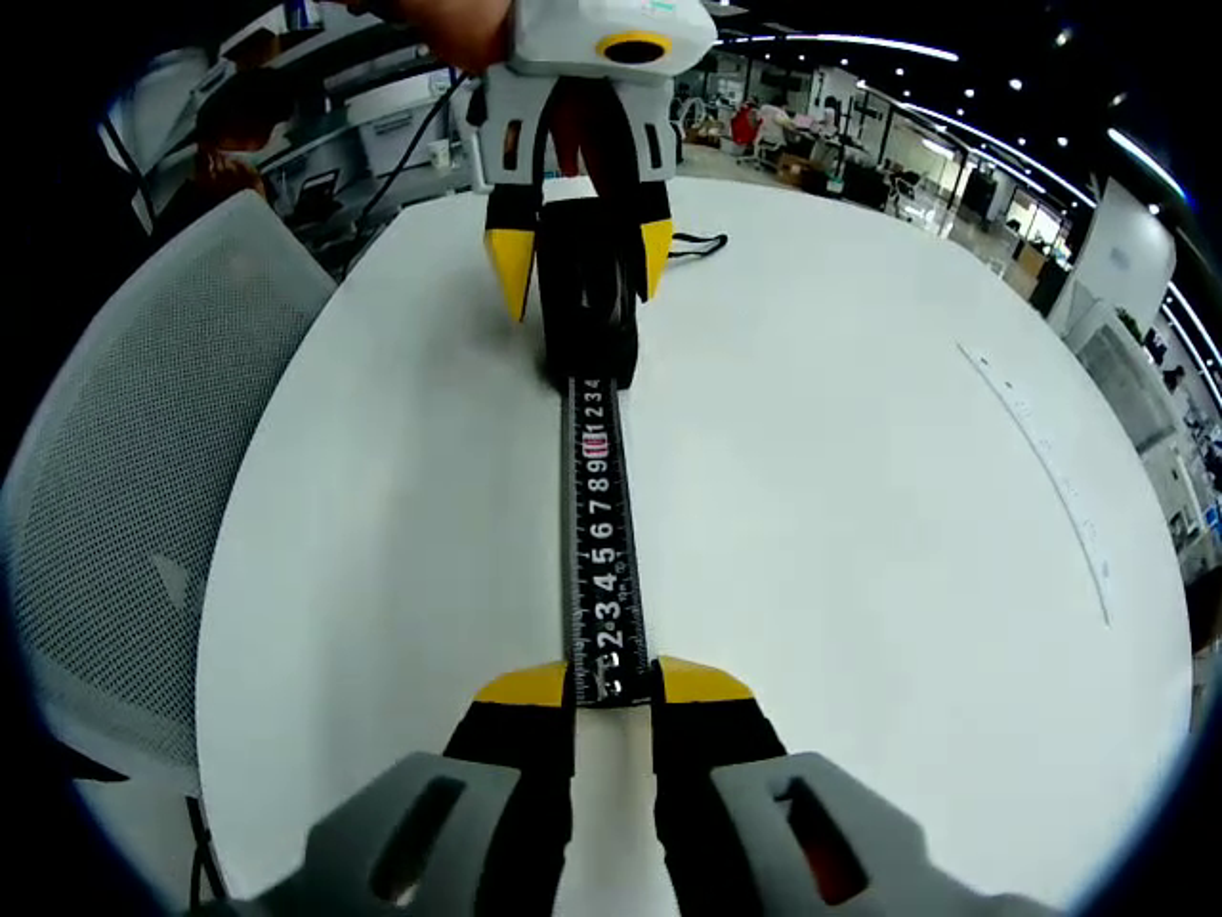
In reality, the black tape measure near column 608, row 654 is twenty-four millimetres wide.
